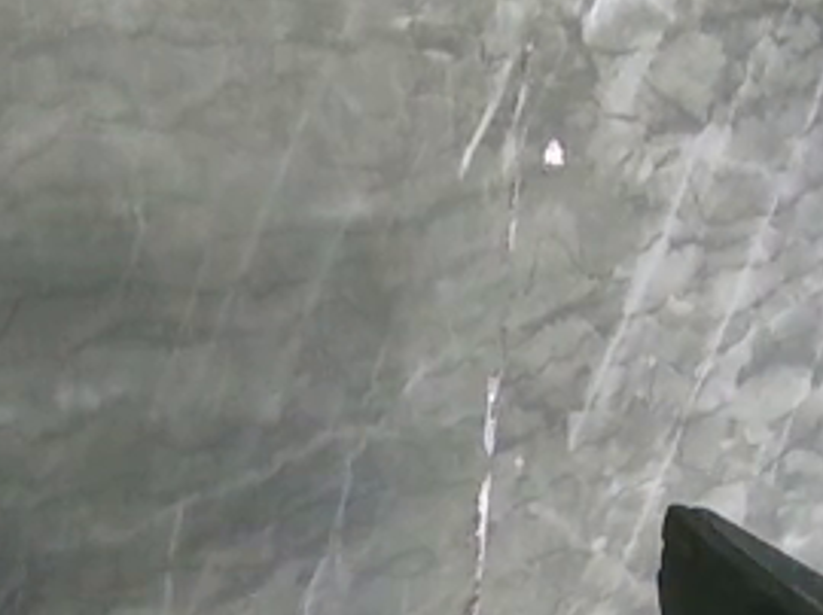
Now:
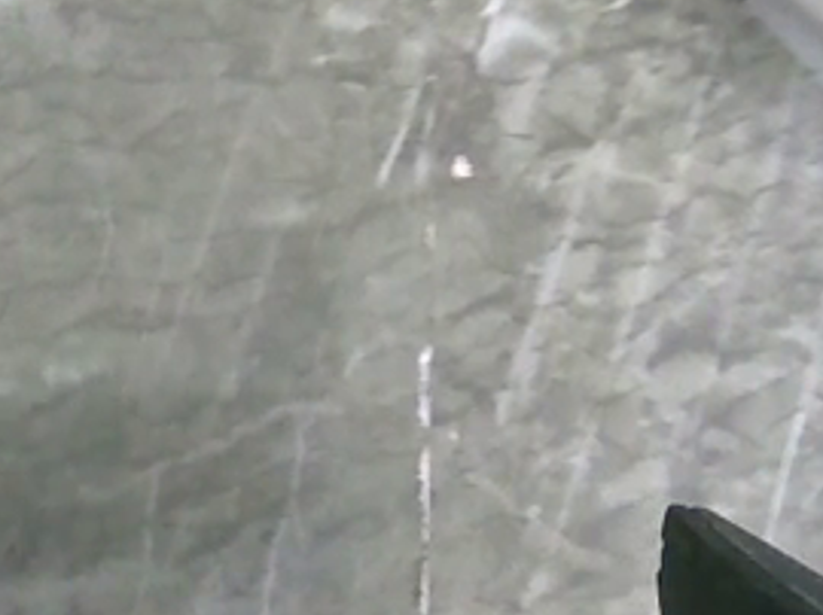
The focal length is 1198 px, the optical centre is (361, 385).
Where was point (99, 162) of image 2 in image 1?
[133, 144]
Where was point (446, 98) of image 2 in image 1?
[543, 72]
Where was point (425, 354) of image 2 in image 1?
[495, 370]
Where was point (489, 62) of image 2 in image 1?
[595, 28]
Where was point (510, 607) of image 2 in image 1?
out of view
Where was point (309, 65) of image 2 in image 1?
[388, 28]
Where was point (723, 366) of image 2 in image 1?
[818, 381]
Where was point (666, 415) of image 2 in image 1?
[751, 436]
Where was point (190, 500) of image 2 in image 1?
[219, 539]
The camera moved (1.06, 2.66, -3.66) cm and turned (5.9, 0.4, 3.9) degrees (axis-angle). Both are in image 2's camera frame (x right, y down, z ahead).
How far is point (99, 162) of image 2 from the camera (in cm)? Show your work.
Match in image 1: (133, 144)
Lens distortion: small
Corrected for the turn = (133, 144) rotated by (-5.9, -0.4, -3.9) degrees = (116, 286)
Parallax in y = 286 - 162 = 124 px
Pixels from centre = 286 - 385 = -99 px
Depth = (focal length * move down - pixels from centre * move ahead) / parallax = (1198 * 2.66 - (-99) * (-3.66)) / 124 = (3186.68 - 362.34) / 124 = 2824.34 / 124 = 22.8 cm
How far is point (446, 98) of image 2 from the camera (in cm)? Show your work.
Match in image 1: (543, 72)
Lens distortion: small
Corrected for the turn = (543, 72) rotated by (-5.9, -0.4, -3.9) degrees = (514, 190)
Parallax in y = 190 - 98 = 92 px
Pixels from centre = 190 - 385 = -195 px
Depth = (focal length * move down - pixels from centre * move ahead) / parallax = (1198 * 2.66 - (-195) * (-3.66)) / 92 = (3186.68 - 713.7) / 92 = 2472.98 / 92 = 26.9 cm
